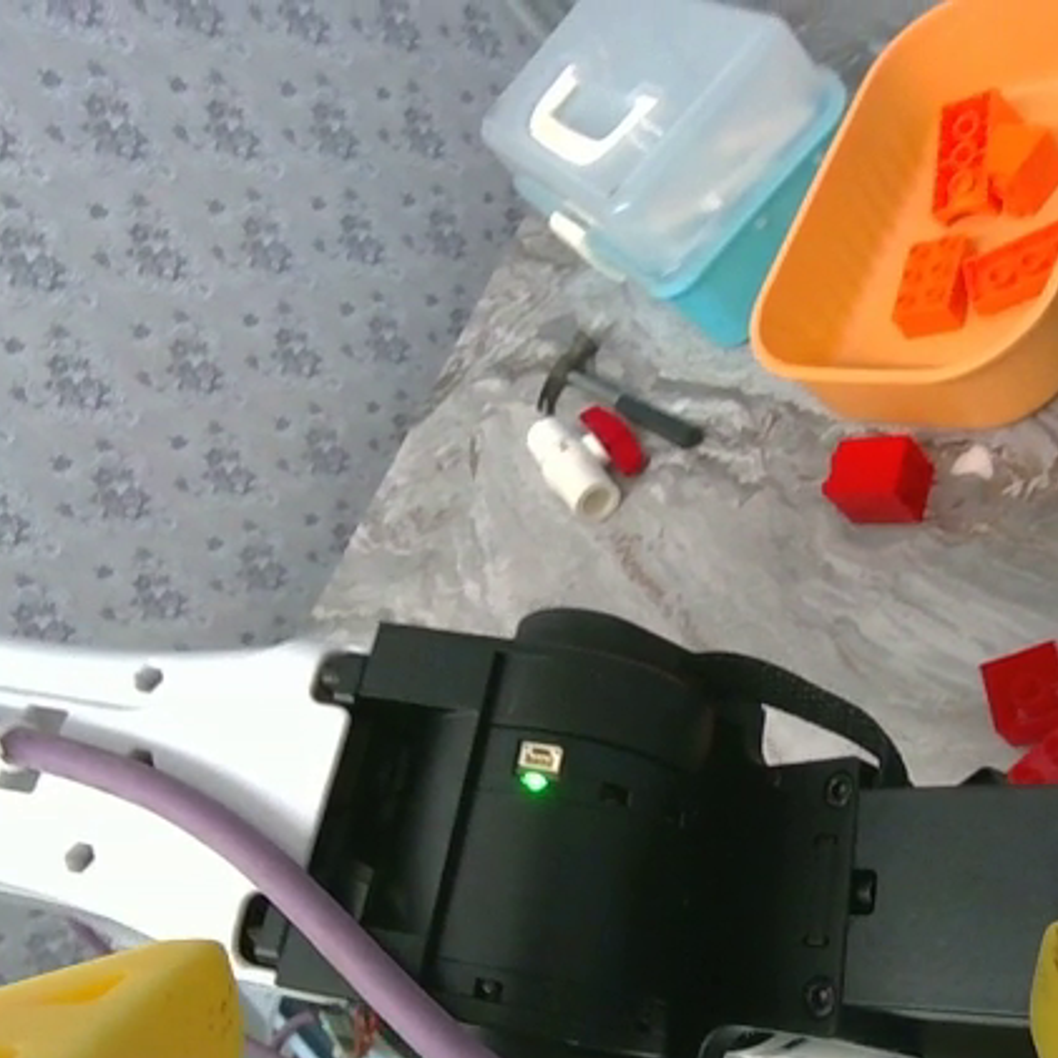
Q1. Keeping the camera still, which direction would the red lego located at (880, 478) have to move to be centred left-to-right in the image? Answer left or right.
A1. Left.

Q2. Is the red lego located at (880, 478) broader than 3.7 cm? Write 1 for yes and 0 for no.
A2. 1

